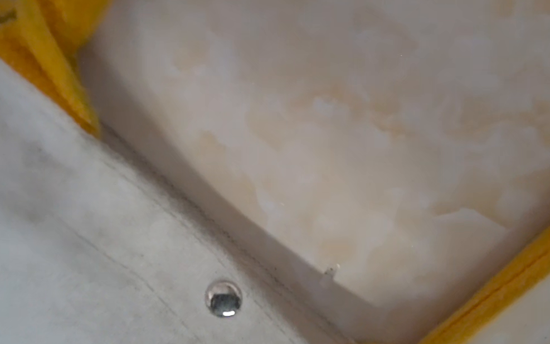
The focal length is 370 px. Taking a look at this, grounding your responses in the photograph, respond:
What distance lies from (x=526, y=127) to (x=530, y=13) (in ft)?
0.10

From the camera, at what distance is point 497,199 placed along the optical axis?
0.12 m

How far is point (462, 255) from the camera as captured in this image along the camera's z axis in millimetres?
128

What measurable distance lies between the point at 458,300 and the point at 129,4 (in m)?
0.14

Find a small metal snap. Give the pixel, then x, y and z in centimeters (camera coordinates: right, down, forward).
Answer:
(223, 298), at (-1.7, 3.9, 11.9)

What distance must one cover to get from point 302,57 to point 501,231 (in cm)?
8.5

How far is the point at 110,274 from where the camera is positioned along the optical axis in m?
0.11

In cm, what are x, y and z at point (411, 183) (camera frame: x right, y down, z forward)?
(4.2, 0.4, 12.0)

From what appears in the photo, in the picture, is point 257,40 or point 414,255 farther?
point 414,255

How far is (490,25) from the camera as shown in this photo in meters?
0.11

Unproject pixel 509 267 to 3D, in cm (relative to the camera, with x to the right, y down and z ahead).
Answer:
(7.9, 3.1, 12.8)

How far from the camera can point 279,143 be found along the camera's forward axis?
0.372ft

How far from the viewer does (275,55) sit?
10.8cm

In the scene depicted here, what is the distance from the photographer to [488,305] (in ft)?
0.42

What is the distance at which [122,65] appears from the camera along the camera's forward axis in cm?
10.4

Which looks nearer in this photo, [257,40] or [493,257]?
[257,40]

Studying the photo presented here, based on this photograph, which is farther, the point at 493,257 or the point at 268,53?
the point at 493,257

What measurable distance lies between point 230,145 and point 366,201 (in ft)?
0.15
